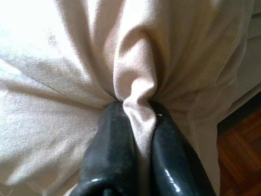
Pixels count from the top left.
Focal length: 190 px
**Depth of point (177, 38) from the viewer, in centimetres? Roughly is fine. Say it as you would aloud.**
seven centimetres

**How much distance separates the camera from point (87, 106), in centimetres? Roughly is fine. Say it as you would aloud.**
nine centimetres

**How far into the scene is point (140, 114), counting from the camera, in centimetres? Roughly is fine. Say it as you would aloud.**
seven centimetres

**depth from camera for point (72, 86)
Use centimetres. Roughly is fine. Say it as you would aloud.**
eight centimetres

**Which is the more distant of point (36, 163) and point (134, 8)?**
point (36, 163)

**If I'm looking through this camera, how far away is point (190, 32), in centimetres? Roughly is fine. Say it as you would aloud.**
eight centimetres

